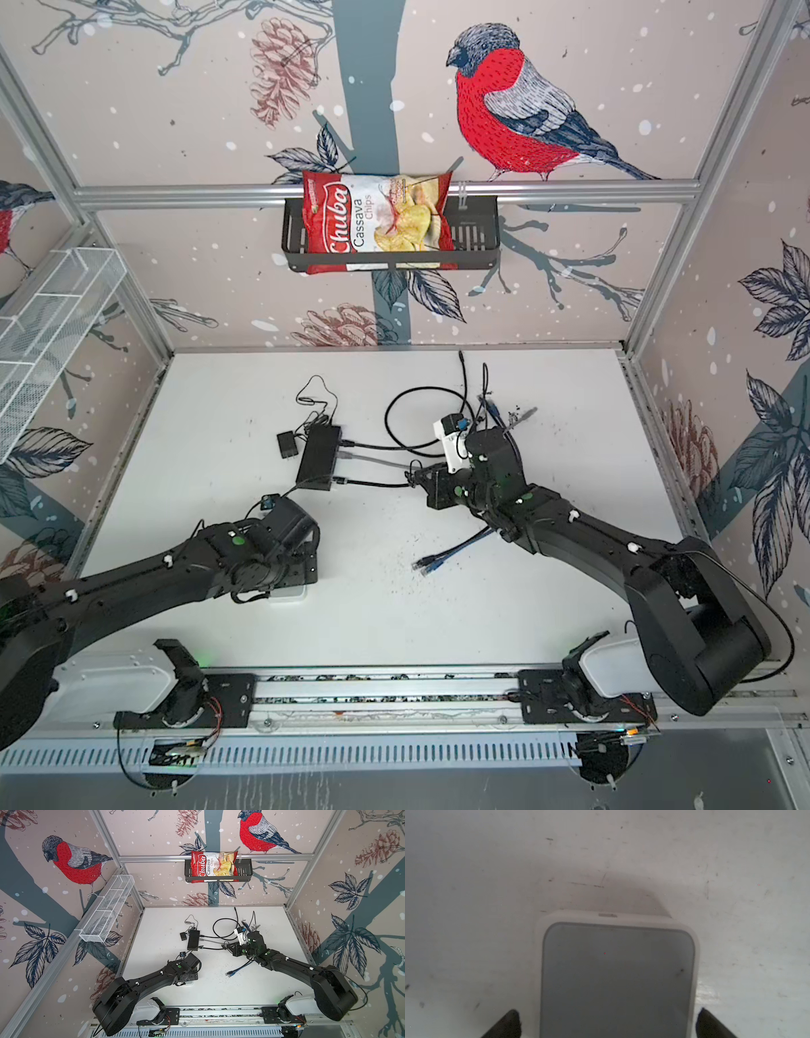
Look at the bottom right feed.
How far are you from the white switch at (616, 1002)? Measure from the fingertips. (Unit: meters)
roughly 0.016 m
